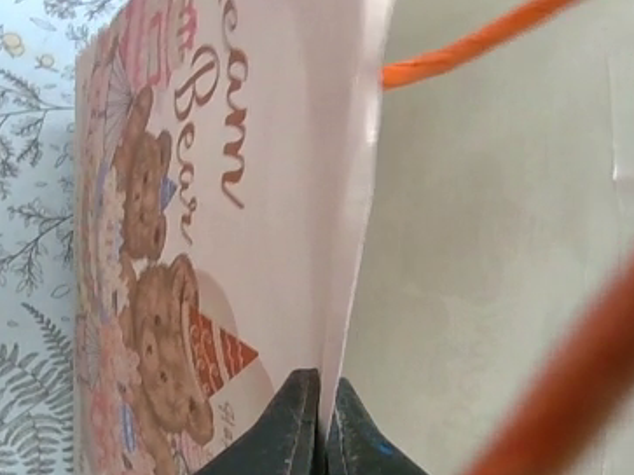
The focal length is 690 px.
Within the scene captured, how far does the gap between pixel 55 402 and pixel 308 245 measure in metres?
0.261

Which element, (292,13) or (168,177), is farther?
(168,177)

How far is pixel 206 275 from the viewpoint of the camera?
0.173m

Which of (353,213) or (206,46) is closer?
(353,213)

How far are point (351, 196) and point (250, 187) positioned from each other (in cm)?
3.4

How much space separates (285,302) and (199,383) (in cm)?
4.9

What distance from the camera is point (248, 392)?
0.512 ft

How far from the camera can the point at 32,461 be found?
0.333 meters

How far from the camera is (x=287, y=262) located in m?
0.143

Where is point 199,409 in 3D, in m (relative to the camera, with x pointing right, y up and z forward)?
(-0.031, -0.045, 0.177)

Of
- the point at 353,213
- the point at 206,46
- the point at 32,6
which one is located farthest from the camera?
the point at 32,6

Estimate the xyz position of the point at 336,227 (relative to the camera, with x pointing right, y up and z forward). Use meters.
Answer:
(0.004, 0.002, 0.132)

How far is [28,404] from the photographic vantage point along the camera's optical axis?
34.1 centimetres

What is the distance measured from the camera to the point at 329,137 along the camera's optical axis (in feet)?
0.447

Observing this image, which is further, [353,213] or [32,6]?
[32,6]

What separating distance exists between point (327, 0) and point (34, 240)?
279 millimetres

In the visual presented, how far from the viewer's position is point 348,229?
130mm

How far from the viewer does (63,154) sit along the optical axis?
390mm

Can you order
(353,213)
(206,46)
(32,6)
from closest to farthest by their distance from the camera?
(353,213) < (206,46) < (32,6)

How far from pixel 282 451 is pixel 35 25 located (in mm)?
380

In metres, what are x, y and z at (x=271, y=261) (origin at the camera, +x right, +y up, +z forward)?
(-0.010, -0.005, 0.148)

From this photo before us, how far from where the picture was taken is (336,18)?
5.42 inches
